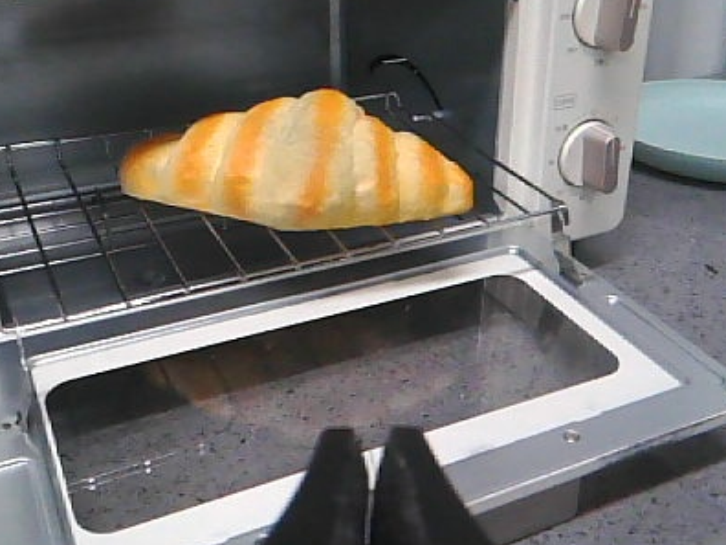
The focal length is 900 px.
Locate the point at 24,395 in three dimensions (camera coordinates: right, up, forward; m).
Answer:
(-0.132, -0.048, 0.357)

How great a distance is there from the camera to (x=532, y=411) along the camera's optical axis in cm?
34.7

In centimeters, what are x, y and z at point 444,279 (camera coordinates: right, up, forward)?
(4.0, -0.4, 44.0)

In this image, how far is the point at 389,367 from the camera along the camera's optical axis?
434 millimetres

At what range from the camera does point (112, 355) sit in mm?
387

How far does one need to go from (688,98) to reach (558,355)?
425mm

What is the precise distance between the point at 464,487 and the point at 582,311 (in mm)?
130

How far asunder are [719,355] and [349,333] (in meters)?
0.18

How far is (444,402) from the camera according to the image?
0.41 meters

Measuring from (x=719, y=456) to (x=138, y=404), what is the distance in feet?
0.83

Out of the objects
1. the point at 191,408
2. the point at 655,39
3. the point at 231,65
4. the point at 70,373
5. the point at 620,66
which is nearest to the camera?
the point at 70,373

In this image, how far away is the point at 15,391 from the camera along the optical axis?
14.17 inches

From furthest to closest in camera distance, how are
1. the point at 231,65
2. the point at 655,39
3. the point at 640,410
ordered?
the point at 655,39, the point at 231,65, the point at 640,410

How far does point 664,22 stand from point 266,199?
2.022ft

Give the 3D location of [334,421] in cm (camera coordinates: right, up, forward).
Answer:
(-1.2, -6.5, 40.0)

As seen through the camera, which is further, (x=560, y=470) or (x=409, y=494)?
(x=560, y=470)

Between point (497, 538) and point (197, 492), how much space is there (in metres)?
0.12

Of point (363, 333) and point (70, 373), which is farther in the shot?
point (363, 333)

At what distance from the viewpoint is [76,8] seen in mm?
527

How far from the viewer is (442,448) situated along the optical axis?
331 millimetres

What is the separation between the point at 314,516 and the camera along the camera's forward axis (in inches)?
3.50

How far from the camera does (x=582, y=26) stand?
42.6cm

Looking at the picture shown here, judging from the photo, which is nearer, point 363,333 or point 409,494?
point 409,494
